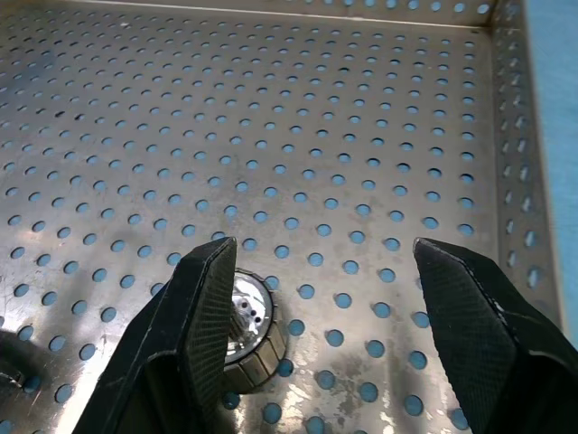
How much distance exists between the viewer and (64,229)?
18.4cm

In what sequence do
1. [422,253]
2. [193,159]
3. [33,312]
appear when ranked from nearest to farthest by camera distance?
1. [422,253]
2. [33,312]
3. [193,159]

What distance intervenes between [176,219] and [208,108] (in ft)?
0.271

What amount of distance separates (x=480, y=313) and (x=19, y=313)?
18.3 cm

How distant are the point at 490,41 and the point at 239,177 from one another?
0.186 meters

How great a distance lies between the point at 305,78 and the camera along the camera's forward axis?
0.237 meters

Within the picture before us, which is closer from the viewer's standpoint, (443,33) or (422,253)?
(422,253)

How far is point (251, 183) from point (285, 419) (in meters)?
0.114

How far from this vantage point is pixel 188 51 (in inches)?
10.10

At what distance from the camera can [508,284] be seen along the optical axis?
7.0 centimetres

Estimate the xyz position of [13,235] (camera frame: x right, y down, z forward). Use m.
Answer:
(-0.141, 0.008, 0.183)

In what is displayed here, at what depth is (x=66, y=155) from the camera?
214 millimetres

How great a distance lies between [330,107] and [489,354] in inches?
7.17

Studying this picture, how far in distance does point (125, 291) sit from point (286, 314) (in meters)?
0.075

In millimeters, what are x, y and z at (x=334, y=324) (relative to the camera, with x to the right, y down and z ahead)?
(21, 44, 149)

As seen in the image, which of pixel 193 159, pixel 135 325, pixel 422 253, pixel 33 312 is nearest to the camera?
pixel 135 325

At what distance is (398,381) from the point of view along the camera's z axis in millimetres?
135

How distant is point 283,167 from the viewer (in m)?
0.200

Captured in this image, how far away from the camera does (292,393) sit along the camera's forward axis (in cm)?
13.5

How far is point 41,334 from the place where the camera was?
0.153 meters

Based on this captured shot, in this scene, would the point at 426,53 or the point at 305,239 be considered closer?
the point at 305,239

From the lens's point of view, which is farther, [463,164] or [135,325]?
[463,164]

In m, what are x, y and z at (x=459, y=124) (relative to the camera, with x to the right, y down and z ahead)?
(0.100, -0.055, 0.203)
